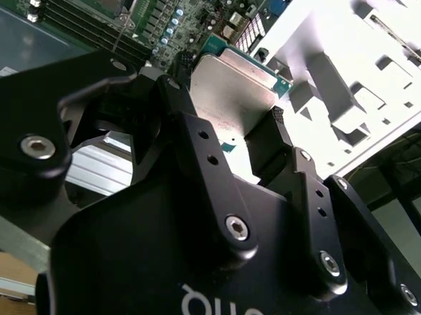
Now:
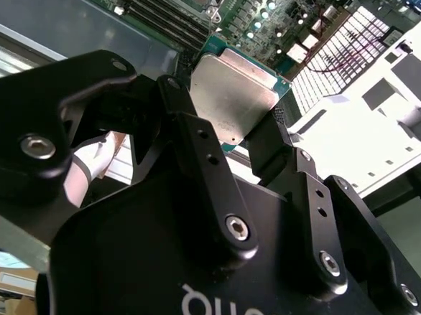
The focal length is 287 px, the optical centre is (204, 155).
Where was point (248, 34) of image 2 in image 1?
[163, 40]
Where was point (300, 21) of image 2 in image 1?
[209, 27]
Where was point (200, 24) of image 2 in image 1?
[116, 30]
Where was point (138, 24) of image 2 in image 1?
[56, 30]
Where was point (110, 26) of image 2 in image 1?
[29, 33]
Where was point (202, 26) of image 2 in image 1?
[118, 33]
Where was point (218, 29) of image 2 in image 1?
[135, 35]
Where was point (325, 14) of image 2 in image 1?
[231, 20]
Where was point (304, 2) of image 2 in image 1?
[212, 9]
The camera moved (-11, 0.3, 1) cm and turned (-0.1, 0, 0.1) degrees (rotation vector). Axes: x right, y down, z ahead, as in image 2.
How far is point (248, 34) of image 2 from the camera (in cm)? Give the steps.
Match in image 1: (163, 40)
Lens distortion: small
Corrected for the turn = (163, 40) rotated by (0.1, 0, -0.1) degrees = (163, 39)
Parallax in x = 163 - 248 = -85 px
Pixels from centre = 163 - 204 = -41 px
Depth = (focal length * move right - pixels from centre * move ahead) / parallax = (287 * (-11) - (-41) * 1) / (-85) = (-3157 - (-41)) / (-85) = -3116 / (-85) = 36.7 cm
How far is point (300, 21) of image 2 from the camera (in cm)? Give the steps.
Match in image 1: (209, 27)
Lens distortion: small
Corrected for the turn = (209, 27) rotated by (0.1, 0, -0.1) degrees = (209, 26)
Parallax in x = 209 - 300 = -91 px
Pixels from centre = 209 - 204 = 5 px
Depth = (focal length * move right - pixels from centre * move ahead) / parallax = (287 * (-11) - 5 * 1) / (-91) = (-3157 - 5) / (-91) = -3162 / (-91) = 34.7 cm
